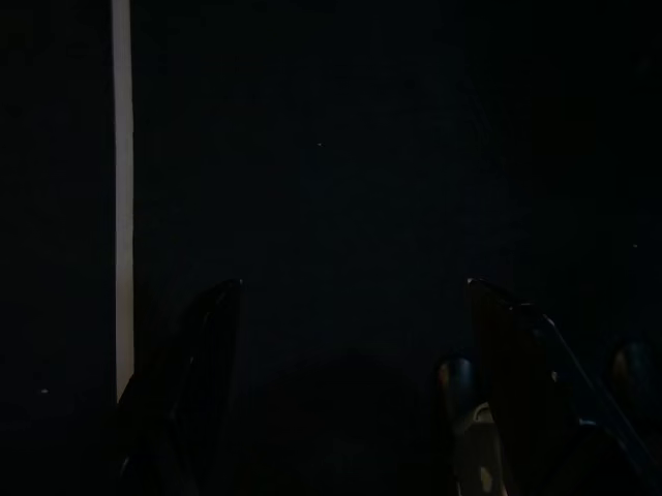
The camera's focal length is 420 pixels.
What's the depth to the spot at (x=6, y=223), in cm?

About 76.5 cm from the camera.

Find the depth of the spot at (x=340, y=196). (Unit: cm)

About 67.5 cm.

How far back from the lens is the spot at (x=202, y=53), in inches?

It's about 29.1 in away.

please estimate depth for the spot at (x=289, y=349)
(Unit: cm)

About 67.0 cm.

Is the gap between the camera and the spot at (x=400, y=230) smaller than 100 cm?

Yes.

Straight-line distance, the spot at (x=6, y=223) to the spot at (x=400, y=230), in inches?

They're about 28.1 in apart.

